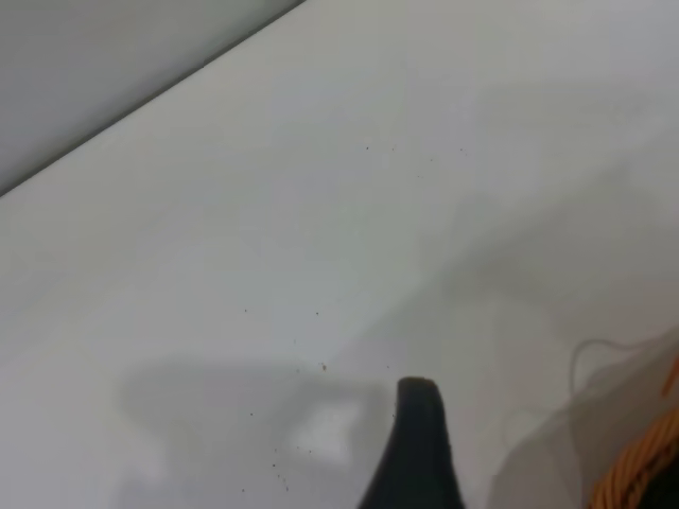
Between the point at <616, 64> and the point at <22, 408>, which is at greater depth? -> The point at <616, 64>.
